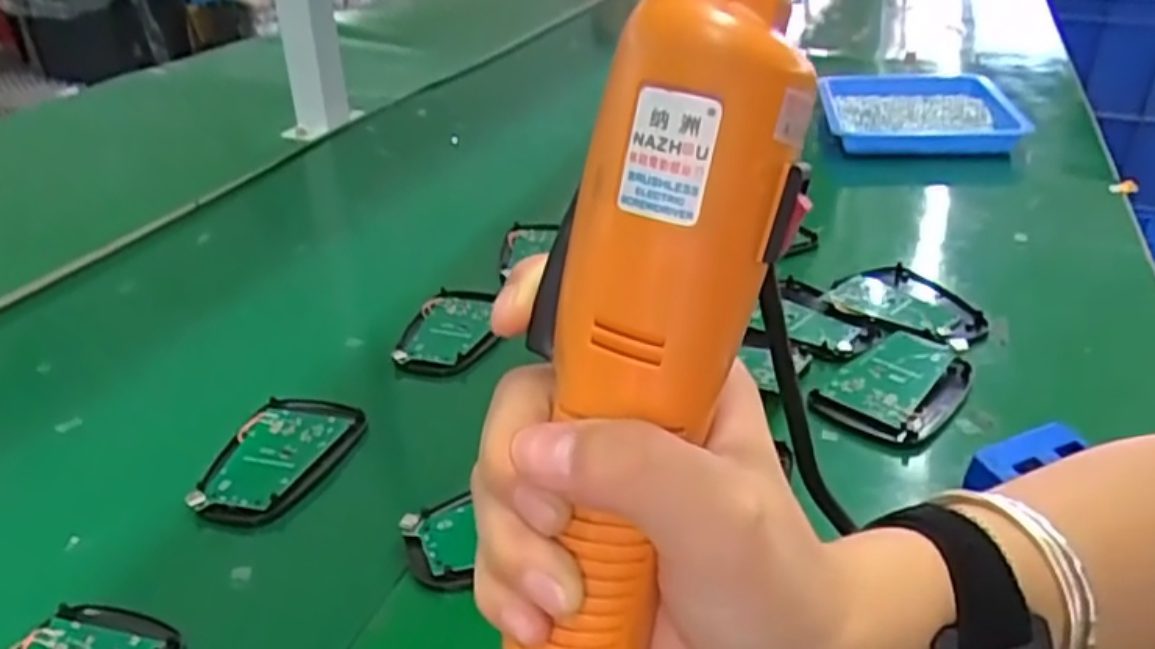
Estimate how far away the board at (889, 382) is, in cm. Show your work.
Opposite edges: (807, 401), (971, 368)
Real size: about 9.0 cm
Apparent size = sqrt((971 - 807)^2 + (401 - 368)^2) = 167 px
Focal length: about 870 px
Depth = focal length * real size / apparent size = 870 * 9.0 / 167 = 46.9 cm
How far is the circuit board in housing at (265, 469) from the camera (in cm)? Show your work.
Opposite edges: (329, 401), (214, 523)
Real size: about 8.7 cm
Apparent size = sqrt((329 - 214)^2 + (523 - 401)^2) = 168 px
Depth = focal length * real size / apparent size = 870 * 8.7 / 168 = 45.1 cm
